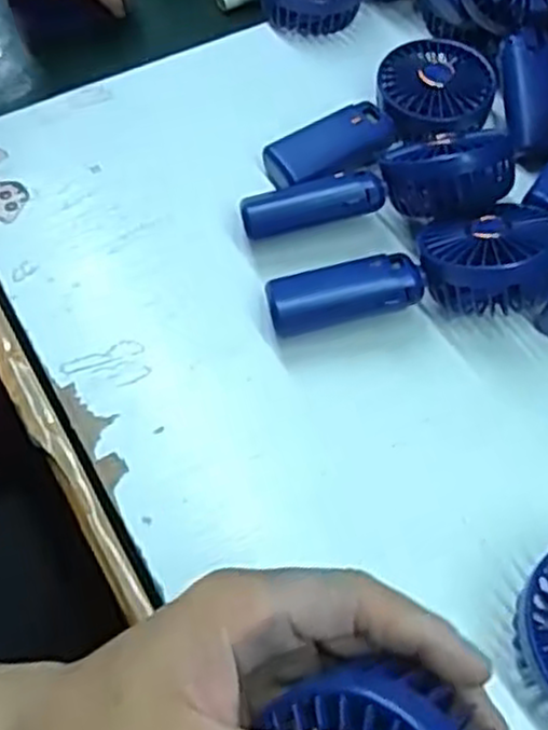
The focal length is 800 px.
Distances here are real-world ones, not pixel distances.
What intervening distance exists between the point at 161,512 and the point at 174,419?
5.4 centimetres

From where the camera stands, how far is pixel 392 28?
2.215 ft

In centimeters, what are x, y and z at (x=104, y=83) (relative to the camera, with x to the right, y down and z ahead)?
(-13.3, -22.1, 61.2)

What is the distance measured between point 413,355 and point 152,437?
0.528ft

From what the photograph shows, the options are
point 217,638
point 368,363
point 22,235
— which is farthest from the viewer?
point 22,235

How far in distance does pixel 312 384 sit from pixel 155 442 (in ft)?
0.313

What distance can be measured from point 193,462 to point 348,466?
8.6 centimetres

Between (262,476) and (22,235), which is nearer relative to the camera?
(262,476)

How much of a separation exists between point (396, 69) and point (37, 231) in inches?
11.13

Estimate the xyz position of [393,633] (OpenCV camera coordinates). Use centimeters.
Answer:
(3.7, 8.0, 25.7)

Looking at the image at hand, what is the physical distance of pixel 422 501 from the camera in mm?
447

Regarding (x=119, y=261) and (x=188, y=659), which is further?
(x=119, y=261)

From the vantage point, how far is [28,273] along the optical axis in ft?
1.707

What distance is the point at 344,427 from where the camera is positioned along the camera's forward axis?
0.466 meters

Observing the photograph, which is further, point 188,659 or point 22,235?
point 22,235

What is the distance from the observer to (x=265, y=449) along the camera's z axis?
0.463 metres

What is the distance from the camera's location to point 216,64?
2.086 ft

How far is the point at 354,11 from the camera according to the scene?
2.125 ft

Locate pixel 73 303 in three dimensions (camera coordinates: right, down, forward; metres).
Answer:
(-0.124, -0.040, 0.511)

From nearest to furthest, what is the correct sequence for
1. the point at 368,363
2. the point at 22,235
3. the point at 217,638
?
the point at 217,638, the point at 368,363, the point at 22,235

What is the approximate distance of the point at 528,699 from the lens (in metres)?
0.396

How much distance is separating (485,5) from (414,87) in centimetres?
8.2

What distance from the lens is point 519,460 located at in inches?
17.83
